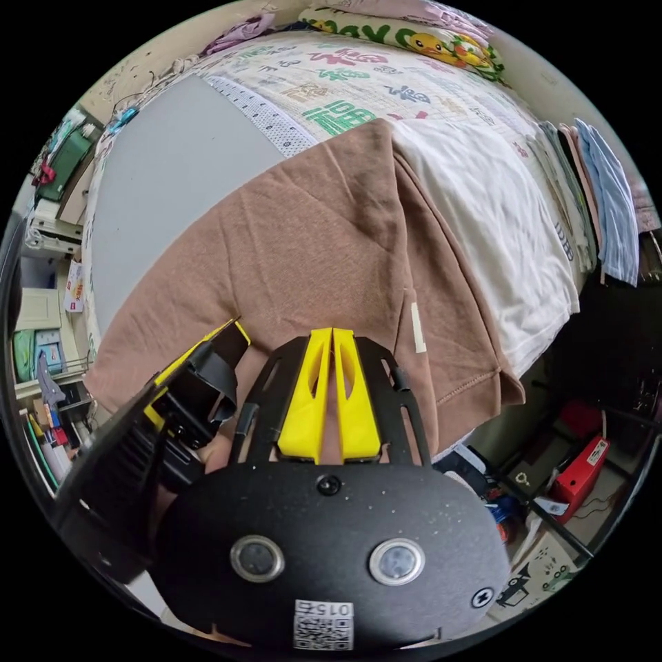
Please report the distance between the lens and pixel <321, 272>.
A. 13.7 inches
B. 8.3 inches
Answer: B
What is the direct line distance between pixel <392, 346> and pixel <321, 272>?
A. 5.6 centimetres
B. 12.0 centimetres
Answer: B
